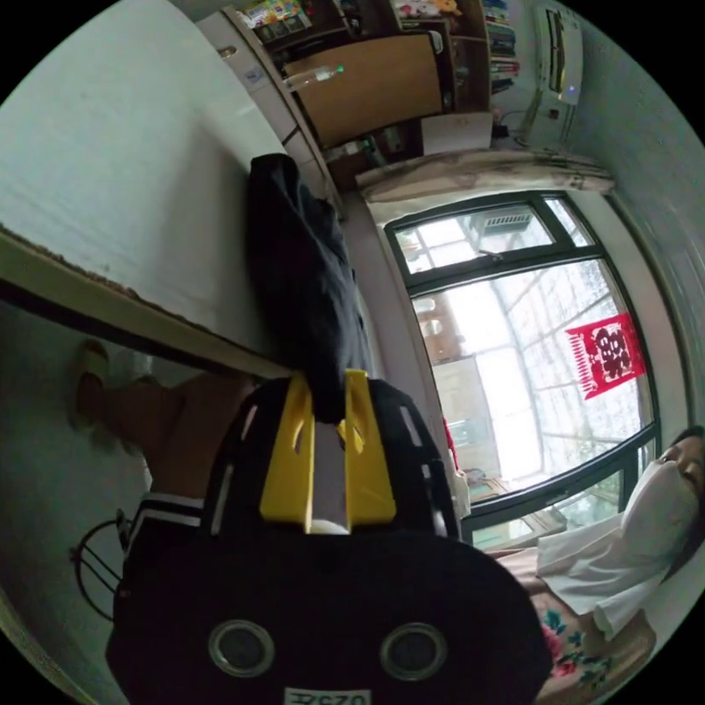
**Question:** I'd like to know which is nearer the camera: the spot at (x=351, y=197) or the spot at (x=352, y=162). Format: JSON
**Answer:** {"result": "spot at (x=352, y=162)"}

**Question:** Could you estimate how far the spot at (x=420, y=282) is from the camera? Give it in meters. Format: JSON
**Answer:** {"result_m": 1.64}

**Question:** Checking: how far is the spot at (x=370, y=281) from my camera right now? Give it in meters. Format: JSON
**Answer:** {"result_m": 1.41}

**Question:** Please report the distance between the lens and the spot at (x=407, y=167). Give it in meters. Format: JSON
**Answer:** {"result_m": 1.34}

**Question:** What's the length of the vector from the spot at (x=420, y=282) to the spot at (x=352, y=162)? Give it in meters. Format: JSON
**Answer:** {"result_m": 0.96}

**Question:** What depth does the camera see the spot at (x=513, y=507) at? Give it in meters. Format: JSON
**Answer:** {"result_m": 1.11}

